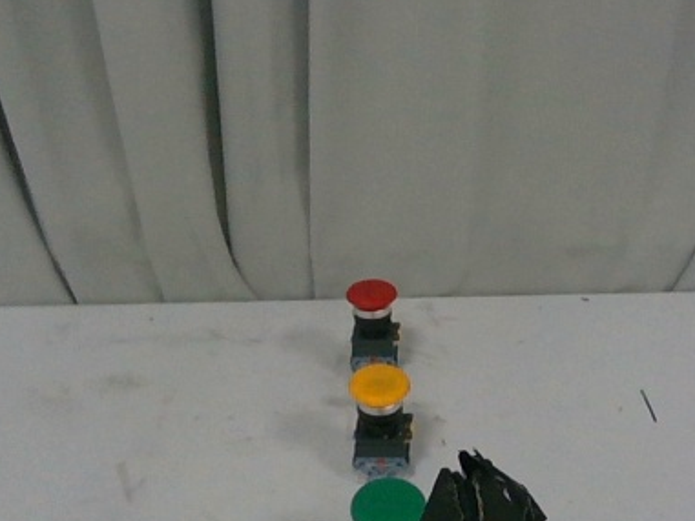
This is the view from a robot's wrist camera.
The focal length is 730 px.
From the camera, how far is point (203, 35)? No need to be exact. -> 54 cm
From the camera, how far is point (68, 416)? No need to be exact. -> 55 cm
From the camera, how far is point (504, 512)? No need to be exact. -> 8 cm
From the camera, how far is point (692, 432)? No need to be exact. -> 50 cm
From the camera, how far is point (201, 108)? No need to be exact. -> 57 cm
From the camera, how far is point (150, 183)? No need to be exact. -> 60 cm
